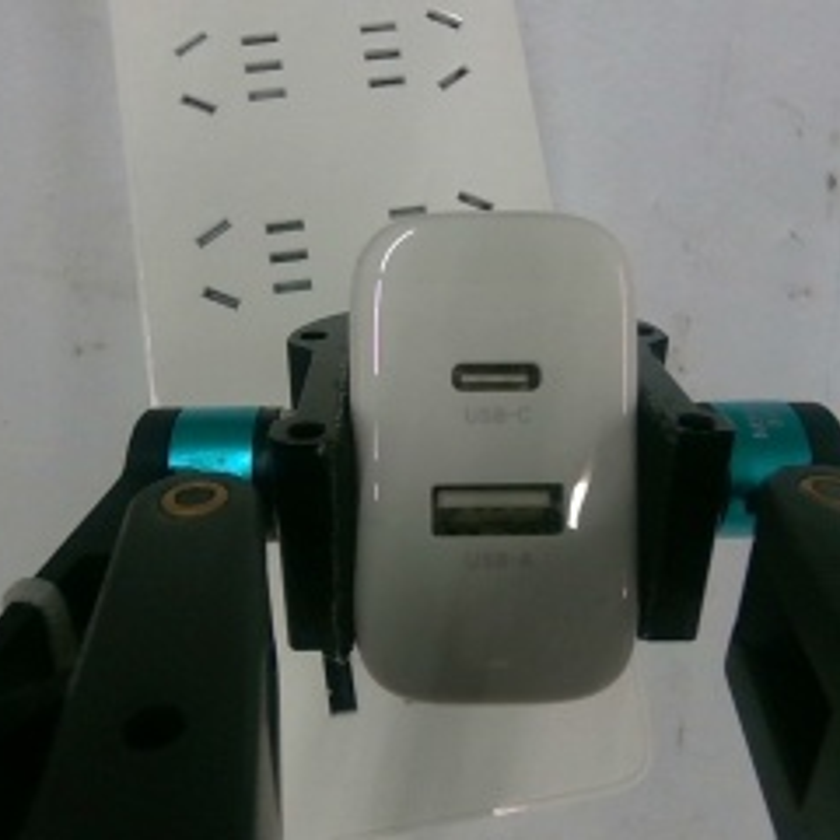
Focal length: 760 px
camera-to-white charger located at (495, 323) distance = 3.7 inches
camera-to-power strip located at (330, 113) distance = 6.2 inches
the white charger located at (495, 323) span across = 1.3 inches
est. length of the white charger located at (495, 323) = 2.4 inches
